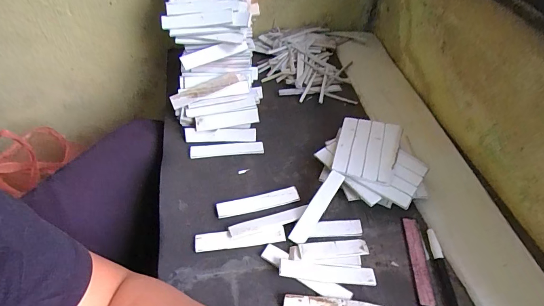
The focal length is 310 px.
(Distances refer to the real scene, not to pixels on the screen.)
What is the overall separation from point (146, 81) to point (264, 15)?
308 millimetres

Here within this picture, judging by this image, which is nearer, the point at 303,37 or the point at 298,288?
the point at 298,288

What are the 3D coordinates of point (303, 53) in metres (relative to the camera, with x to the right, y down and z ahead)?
(0.061, -0.190, 0.602)

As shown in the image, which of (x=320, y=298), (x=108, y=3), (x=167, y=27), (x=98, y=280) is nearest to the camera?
(x=98, y=280)

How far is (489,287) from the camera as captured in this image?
0.360 metres

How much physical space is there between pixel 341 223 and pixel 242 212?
0.417 feet

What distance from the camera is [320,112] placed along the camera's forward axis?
531mm

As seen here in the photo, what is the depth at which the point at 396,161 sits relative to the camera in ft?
1.387

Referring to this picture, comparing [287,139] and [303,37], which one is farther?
[303,37]

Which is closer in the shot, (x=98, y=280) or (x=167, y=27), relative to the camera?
(x=98, y=280)

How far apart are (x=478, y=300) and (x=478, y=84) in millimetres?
287

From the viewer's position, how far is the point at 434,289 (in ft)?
1.145

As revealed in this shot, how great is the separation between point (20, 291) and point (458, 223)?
457 millimetres

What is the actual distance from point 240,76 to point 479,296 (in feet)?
1.382

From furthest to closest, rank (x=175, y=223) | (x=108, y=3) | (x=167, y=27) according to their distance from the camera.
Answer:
(x=108, y=3), (x=167, y=27), (x=175, y=223)

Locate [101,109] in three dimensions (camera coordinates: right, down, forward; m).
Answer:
(-0.405, -0.103, 0.745)

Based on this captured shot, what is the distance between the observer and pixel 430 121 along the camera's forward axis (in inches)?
20.87

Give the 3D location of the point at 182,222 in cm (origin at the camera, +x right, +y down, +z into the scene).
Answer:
(-11.2, 8.7, 39.3)

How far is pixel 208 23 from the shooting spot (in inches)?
18.56

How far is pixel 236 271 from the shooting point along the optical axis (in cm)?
36.0

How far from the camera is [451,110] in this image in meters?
0.497

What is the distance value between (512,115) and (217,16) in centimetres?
42.1

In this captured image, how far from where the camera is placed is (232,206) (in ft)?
1.340
